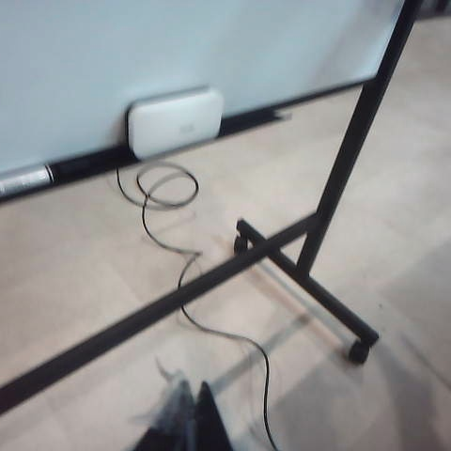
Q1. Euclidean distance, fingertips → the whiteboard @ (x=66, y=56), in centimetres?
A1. 38.7 centimetres

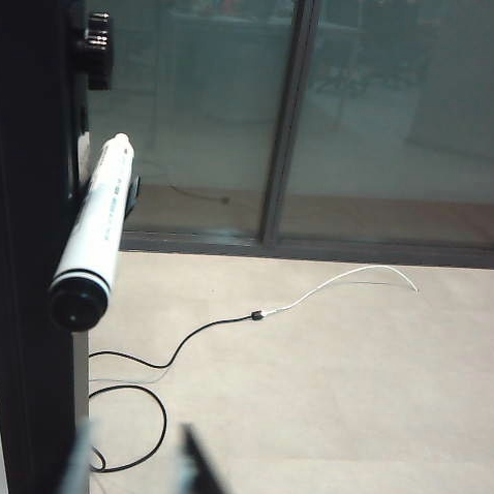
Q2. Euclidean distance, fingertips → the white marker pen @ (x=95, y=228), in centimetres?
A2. 6.3 centimetres

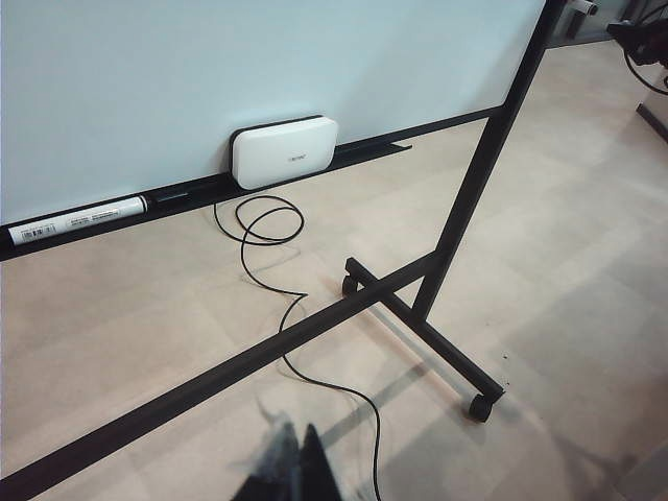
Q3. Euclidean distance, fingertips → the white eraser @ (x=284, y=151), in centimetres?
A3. 43.0 centimetres

